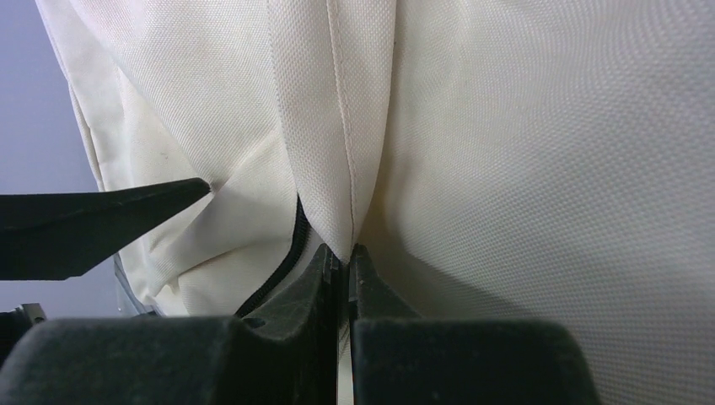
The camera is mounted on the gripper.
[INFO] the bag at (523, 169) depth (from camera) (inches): 3.7
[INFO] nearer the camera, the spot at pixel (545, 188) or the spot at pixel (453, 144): spot at pixel (545, 188)
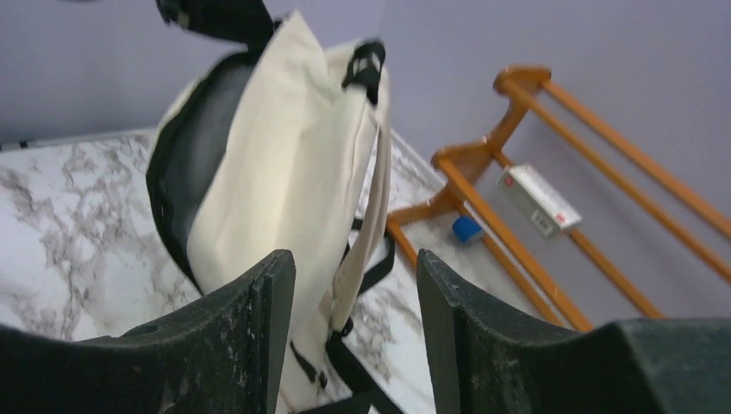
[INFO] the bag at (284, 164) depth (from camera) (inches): 9.9
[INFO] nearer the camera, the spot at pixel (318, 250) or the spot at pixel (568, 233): spot at pixel (318, 250)
